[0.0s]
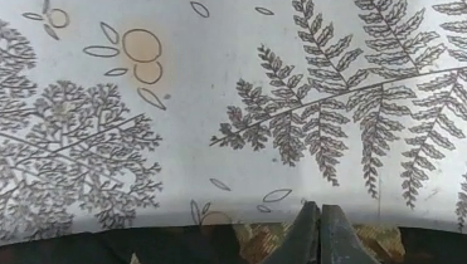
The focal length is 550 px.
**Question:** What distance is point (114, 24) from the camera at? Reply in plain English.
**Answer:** 16.5 cm or so.

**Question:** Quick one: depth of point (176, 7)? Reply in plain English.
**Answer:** About 16.1 cm.

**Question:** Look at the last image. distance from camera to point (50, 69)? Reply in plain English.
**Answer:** I'd estimate 17.1 cm.

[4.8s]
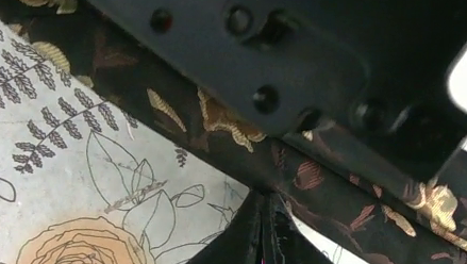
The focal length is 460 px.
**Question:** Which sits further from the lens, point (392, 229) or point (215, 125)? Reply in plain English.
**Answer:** Point (392, 229), it's more distant.

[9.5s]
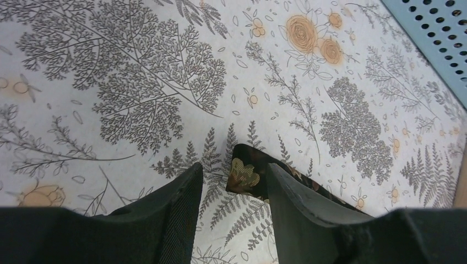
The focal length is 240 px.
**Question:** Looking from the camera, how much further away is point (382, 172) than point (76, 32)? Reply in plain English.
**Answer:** Point (382, 172) is farther by 11.8 cm.

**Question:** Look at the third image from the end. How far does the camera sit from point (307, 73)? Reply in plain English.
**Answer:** 16.1 cm.

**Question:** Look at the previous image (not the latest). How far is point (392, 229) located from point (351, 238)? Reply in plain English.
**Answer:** Around 1.8 cm.

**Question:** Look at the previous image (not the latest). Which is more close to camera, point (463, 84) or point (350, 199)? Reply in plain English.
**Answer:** Point (350, 199) is nearer the lens.

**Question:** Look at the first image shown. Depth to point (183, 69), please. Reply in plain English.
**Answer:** About 16.6 cm.

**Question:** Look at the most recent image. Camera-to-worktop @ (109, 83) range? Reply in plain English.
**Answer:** Looks like 15.9 cm.

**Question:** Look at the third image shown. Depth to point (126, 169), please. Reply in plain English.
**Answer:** 15.9 cm from the camera.

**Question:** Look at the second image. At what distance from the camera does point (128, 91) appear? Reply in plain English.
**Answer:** Point (128, 91) sits about 13.2 cm away.

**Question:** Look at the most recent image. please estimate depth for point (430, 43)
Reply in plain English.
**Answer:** Maybe 31.0 cm.

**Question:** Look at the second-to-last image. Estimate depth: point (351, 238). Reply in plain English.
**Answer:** 15.7 cm, roughly.

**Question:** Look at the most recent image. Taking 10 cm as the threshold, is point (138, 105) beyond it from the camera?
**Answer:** yes

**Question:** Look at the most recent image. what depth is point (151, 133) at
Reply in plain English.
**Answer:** It's about 16.8 cm away.

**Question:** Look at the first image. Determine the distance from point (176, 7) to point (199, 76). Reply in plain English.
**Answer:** Roughly 2.0 cm.

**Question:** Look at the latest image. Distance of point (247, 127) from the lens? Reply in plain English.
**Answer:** Approximately 20.1 cm.

